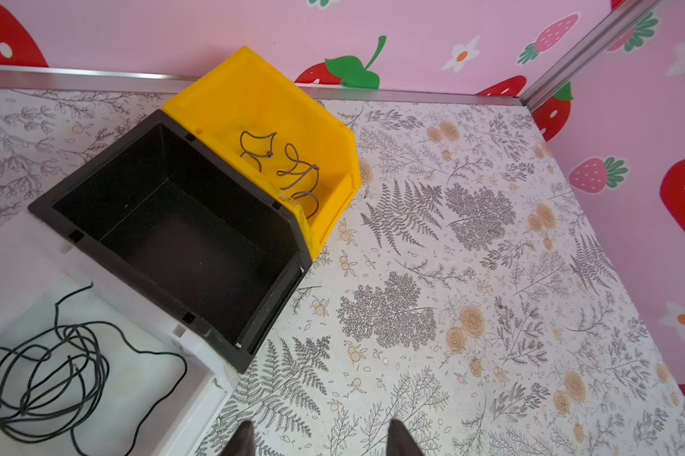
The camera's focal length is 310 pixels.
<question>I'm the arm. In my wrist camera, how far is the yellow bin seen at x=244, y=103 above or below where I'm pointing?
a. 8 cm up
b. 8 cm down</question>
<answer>a. 8 cm up</answer>
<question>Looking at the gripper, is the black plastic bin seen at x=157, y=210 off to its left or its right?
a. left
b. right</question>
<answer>a. left</answer>
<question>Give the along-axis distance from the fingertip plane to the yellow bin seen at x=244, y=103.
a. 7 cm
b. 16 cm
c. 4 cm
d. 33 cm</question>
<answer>d. 33 cm</answer>
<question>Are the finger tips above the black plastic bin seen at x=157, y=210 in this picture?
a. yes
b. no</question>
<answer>b. no</answer>
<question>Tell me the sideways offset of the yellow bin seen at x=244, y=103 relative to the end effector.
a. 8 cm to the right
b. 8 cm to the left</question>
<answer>b. 8 cm to the left</answer>
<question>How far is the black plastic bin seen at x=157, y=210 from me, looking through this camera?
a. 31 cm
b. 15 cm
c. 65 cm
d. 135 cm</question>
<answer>a. 31 cm</answer>
